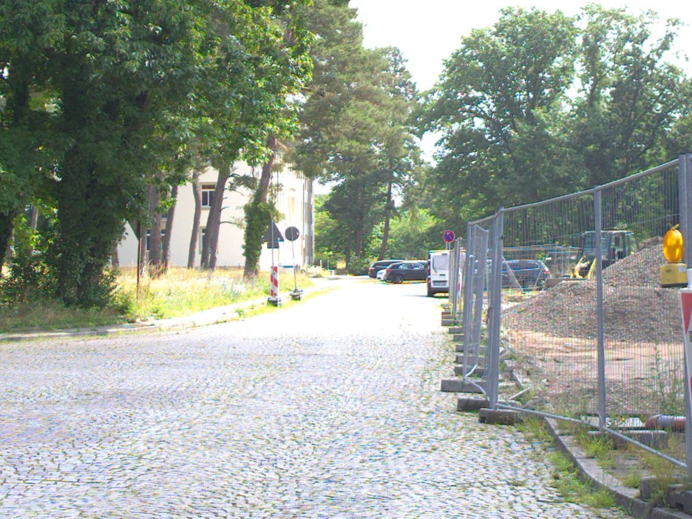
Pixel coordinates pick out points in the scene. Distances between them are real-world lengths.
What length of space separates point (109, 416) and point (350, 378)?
26.4ft

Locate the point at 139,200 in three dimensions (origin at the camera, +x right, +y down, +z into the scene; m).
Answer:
(-4.95, -1.41, 46.89)

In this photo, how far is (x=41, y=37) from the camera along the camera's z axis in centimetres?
3976

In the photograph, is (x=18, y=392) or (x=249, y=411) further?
(x=18, y=392)

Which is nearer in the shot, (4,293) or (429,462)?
(429,462)

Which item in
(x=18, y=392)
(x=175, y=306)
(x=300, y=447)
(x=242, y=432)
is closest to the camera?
(x=300, y=447)

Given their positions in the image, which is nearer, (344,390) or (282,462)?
(282,462)

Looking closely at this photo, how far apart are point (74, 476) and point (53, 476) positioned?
0.14 metres

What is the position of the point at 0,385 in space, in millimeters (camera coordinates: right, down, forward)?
(-4199, 1524, 23718)

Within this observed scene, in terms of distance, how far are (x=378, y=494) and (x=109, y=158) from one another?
34.1 metres

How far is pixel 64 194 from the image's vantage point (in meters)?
49.4

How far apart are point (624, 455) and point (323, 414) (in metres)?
6.04

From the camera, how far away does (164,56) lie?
4376cm

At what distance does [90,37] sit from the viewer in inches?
1722

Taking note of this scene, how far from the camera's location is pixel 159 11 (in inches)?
1727

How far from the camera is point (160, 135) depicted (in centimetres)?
4815

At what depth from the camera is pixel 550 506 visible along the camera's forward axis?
12644mm

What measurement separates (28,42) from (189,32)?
19.5 feet

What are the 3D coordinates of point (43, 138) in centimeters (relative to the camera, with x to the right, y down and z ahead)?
(-687, -273, 4429)

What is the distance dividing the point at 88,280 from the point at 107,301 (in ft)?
2.23

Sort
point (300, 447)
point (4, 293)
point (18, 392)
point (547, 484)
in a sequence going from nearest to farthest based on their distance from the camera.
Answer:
point (547, 484)
point (300, 447)
point (18, 392)
point (4, 293)

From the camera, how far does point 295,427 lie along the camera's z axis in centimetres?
1837

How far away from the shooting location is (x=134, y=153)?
46991 mm
